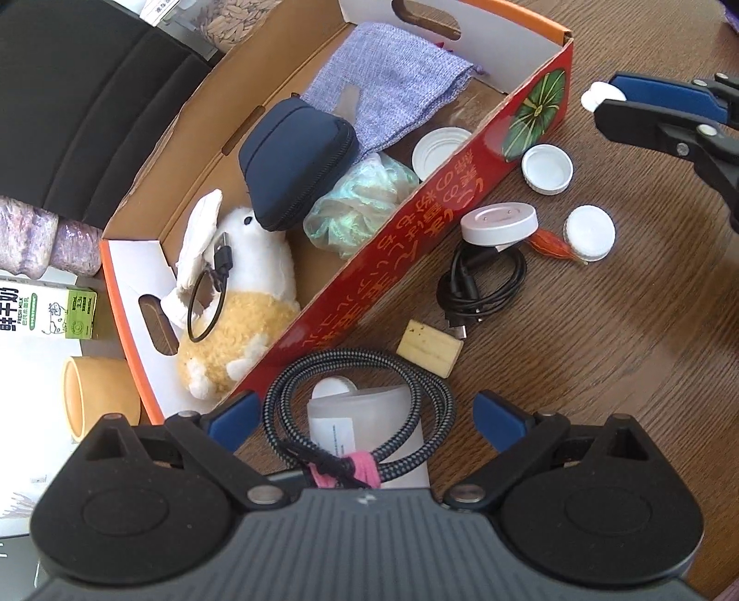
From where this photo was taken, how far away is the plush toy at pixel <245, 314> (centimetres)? roughly 18.3 cm
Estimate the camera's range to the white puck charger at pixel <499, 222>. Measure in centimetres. roughly 15.3 cm
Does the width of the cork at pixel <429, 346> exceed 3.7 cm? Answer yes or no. no
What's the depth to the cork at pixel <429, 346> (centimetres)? roughly 18.1 cm
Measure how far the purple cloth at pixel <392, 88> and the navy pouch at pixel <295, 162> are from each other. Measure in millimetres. roughly 79 mm
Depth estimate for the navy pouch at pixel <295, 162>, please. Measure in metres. roughly 0.164 m
